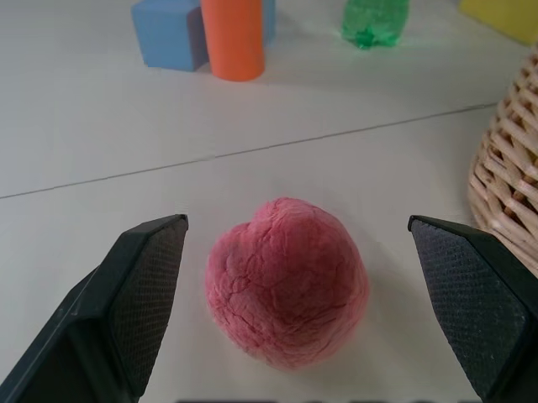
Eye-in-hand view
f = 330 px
1. Width of the pink fruit greater than 0.03 metres? Answer in JSON.
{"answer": true}
2. How far does the pink fruit lie from the point of view of this shot in m? Answer in JSON.
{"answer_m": 0.109}
